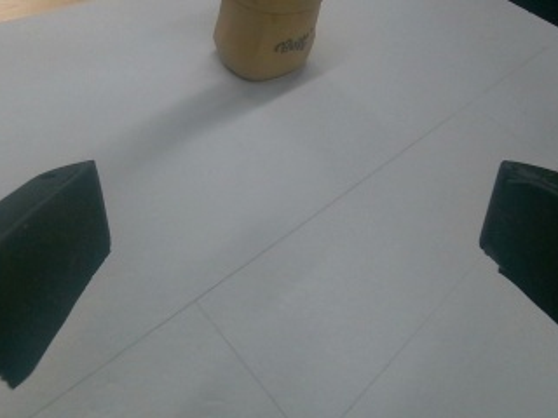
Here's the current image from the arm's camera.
the surface at (457, 37) distance from lens:
42 centimeters
measured depth of the surface at (204, 194):
25 centimeters
viewer distance to the surface at (544, 352):
22 centimeters
the surface at (112, 208) depth estimate:
23 centimeters
the surface at (328, 124) observed depth:
30 centimeters
